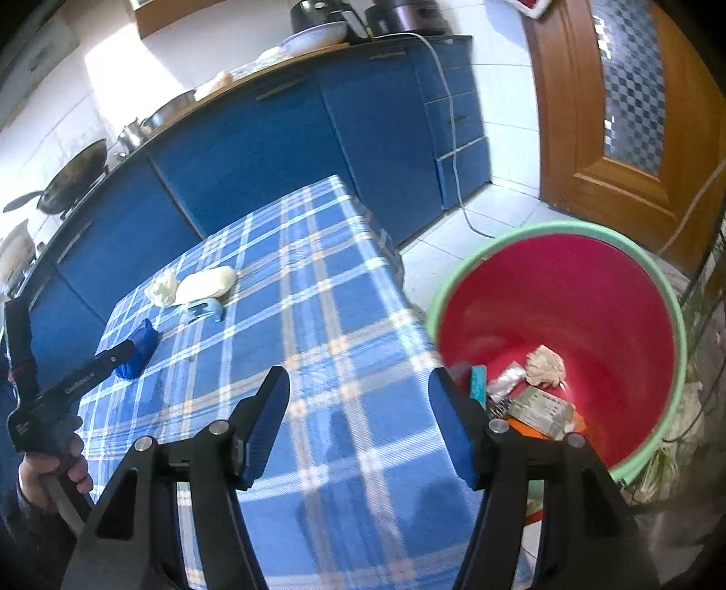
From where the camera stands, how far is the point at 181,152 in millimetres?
486

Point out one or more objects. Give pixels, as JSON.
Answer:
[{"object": "white cable", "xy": [456, 172]}, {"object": "wooden door", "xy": [635, 113]}]

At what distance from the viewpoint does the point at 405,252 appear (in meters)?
1.095

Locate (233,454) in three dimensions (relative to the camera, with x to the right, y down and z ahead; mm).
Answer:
(-36, 44, 65)

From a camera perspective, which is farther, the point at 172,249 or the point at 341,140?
the point at 341,140

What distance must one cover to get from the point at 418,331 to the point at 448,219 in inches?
43.18

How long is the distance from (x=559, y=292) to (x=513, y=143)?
110.8cm

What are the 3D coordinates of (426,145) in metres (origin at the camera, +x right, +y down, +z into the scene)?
(0.248, -0.578, 0.908)

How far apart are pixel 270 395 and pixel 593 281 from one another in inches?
12.53

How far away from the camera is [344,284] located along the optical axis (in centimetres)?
23.7

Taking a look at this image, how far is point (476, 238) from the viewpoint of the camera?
1032 mm

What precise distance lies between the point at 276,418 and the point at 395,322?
0.383 ft

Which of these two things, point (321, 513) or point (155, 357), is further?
point (155, 357)

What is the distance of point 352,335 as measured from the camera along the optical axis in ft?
0.649

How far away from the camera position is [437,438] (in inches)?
5.18

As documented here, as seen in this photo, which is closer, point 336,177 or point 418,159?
point 336,177

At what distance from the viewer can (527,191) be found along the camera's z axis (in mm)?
1099

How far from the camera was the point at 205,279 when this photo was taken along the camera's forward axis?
0.286 m
